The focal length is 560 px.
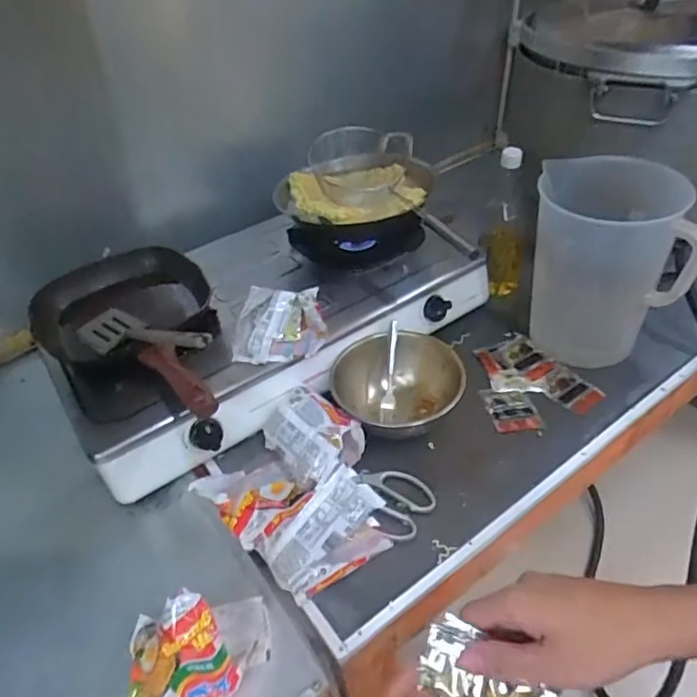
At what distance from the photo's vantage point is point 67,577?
0.72 m

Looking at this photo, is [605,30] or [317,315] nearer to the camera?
[317,315]

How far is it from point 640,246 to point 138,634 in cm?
77.0

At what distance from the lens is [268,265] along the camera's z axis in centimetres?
99.5

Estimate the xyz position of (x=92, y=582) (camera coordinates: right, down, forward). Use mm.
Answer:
(-324, 297, 708)

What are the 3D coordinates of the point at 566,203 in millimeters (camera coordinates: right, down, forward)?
(316, -211, 811)

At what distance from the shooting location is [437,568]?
663 mm

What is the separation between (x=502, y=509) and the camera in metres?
0.72

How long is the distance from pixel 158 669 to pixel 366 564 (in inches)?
9.66

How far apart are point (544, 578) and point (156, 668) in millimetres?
397

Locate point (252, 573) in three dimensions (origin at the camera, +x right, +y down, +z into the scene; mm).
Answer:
(-115, 270, 671)

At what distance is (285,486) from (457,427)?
0.27m

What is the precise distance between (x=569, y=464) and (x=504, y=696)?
1.404 ft

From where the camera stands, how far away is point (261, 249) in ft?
3.39

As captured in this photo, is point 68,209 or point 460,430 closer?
point 460,430

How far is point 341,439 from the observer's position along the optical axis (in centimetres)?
73.9

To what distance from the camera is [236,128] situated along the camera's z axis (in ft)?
4.35

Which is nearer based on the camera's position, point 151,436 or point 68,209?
point 151,436

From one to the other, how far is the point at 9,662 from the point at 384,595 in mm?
442

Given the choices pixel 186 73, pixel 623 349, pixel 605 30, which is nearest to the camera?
pixel 623 349

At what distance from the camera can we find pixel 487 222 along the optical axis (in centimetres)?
111.2

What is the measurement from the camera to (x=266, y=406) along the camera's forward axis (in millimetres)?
807

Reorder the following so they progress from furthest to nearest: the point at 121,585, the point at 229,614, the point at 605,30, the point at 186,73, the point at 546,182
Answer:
the point at 186,73 → the point at 605,30 → the point at 546,182 → the point at 121,585 → the point at 229,614
